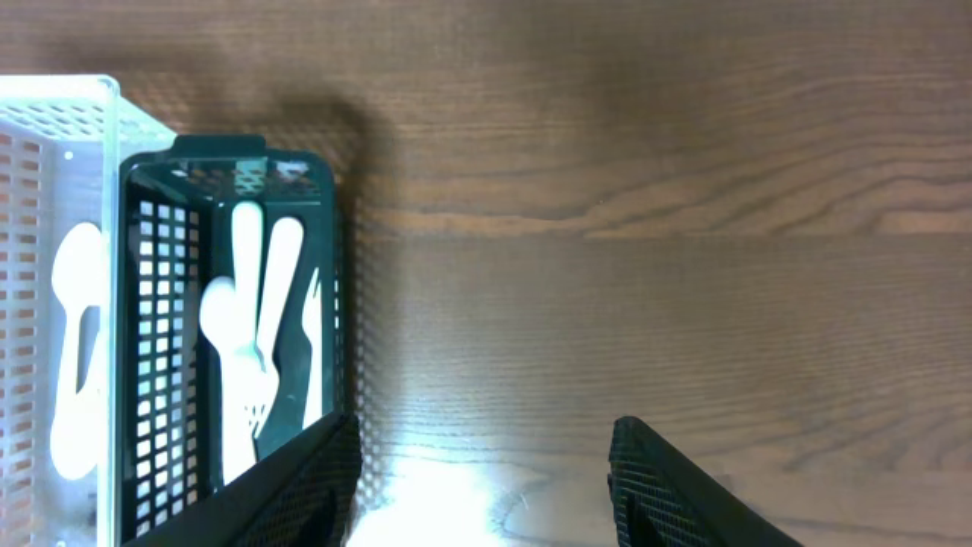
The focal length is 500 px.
the spoon at (79, 274) along-axis offset from fingertips: 10.0 inches.
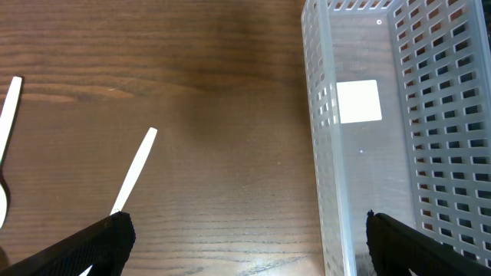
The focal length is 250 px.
the white spoon at (8, 116) along-axis offset from fingertips: 6.6 inches.
